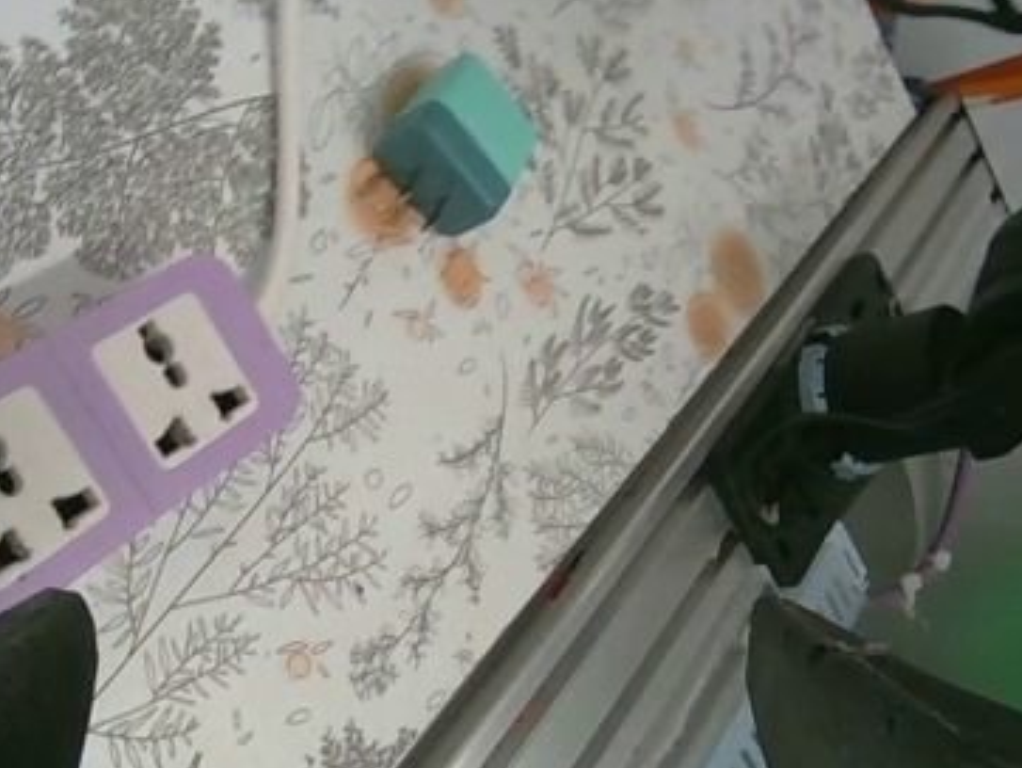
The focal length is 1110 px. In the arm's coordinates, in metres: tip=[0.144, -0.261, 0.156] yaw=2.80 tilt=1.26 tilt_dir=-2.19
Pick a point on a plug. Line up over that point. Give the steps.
Plug: pixel (7, 481)
Where the gripper would land: (15, 690)
Offset right in the picture ≈ -0.018 m
Offset up in the picture ≈ 0.041 m
Picture right, in the arm's axes = (cos(yaw), sin(yaw)) = (cos(2.80), sin(2.80)) = (-0.942, 0.335)
Picture up, in the arm's axes = (-sin(yaw), cos(yaw)) = (-0.335, -0.942)
Move = offset right × picture right + offset up × picture up = -0.018 × (-0.942, 0.335) + 0.041 × (-0.335, -0.942) = (0.003, -0.045) m
New position = tip + move = (0.144, -0.261) + (0.003, -0.045) = (0.147, -0.306) m
Distance to move = √(0.003² + (-0.045)²) = 0.045 m
Lined up before moving (within 0.02 m)? 0.045 ≥ 0.02, so no
